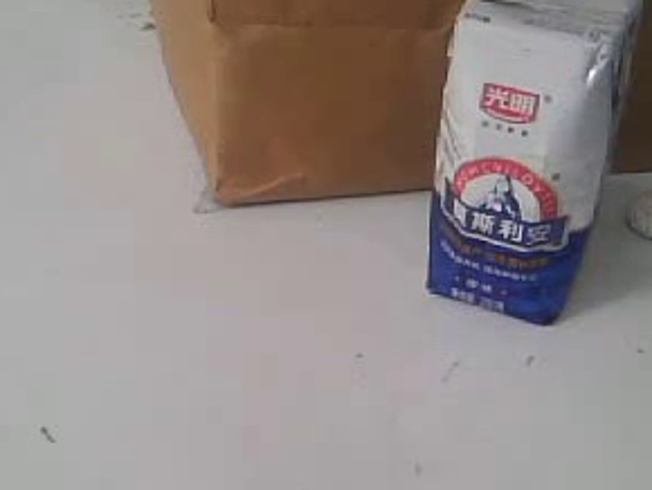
Is it the case that point [596, 106] lies farther from the camera than point [50, 57]?
=> No
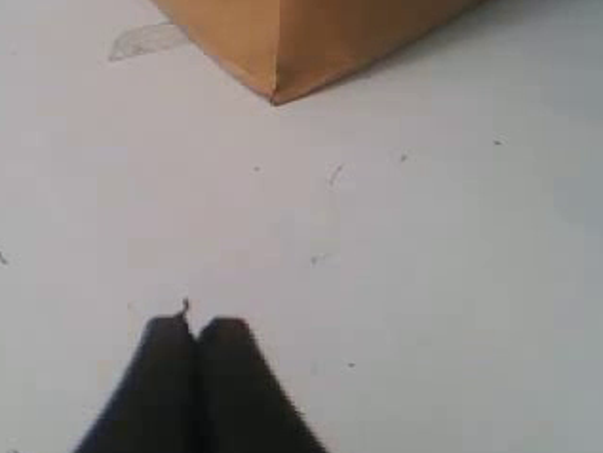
Is it the case that point [185, 166] lies farther from the camera than point [86, 44]?
=> No
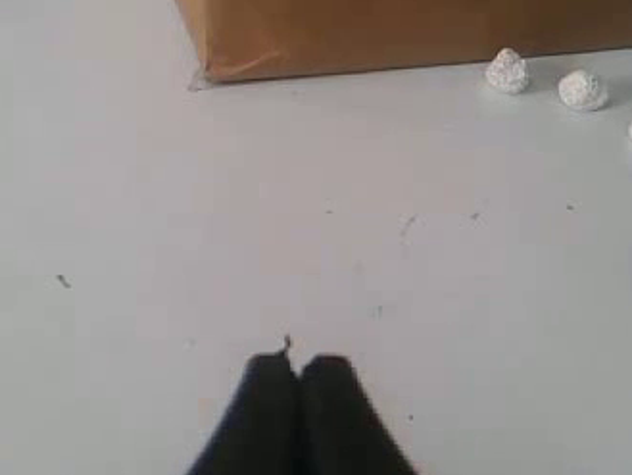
Is it the case that point [600, 285] lies farther from the camera than point [316, 95]?
=> No
